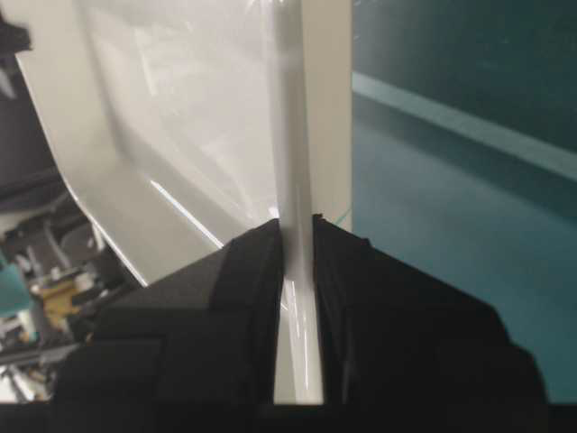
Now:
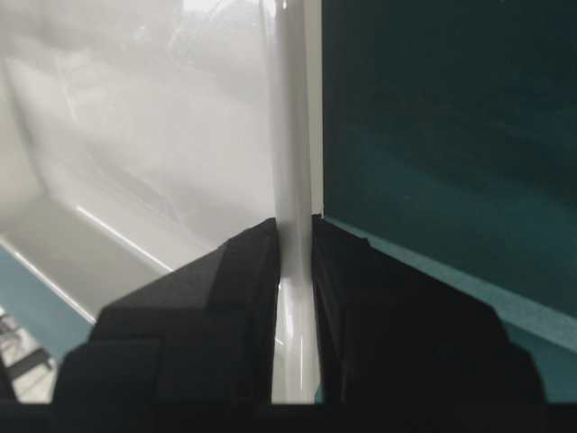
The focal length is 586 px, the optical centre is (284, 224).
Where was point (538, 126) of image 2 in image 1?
out of view
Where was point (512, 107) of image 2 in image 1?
out of view
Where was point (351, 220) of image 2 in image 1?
[544, 135]
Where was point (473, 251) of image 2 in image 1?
out of view
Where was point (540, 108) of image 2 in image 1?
out of view
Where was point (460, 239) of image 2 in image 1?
out of view
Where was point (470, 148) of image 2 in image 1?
out of view
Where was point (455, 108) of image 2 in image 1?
out of view
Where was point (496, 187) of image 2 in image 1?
out of view
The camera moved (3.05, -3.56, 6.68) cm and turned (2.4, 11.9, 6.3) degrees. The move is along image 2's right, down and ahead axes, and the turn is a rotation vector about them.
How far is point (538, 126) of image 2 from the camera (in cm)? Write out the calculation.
In image 1: out of view, so can't triangulate
Estimated depth ≈ 15.3 cm
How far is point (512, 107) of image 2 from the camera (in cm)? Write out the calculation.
In image 1: out of view, so can't triangulate
Estimated depth ≈ 15.6 cm
